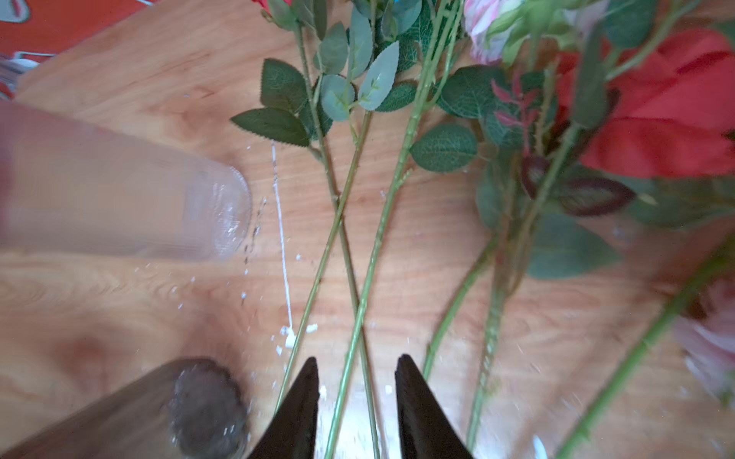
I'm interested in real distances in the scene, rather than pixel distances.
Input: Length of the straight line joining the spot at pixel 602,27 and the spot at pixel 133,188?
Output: Somewhere around 9.7 inches.
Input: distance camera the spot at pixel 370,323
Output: About 7.2 inches.
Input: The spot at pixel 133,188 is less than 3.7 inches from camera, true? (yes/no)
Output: No.
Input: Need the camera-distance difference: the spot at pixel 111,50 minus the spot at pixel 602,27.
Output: The spot at pixel 111,50 is farther by 9.7 inches.
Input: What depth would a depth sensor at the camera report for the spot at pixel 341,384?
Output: Estimated at 7.3 inches.
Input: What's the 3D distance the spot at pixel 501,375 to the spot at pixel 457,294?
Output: Roughly 1.9 inches in a straight line.
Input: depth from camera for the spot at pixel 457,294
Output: Somewhere near 6.5 inches.
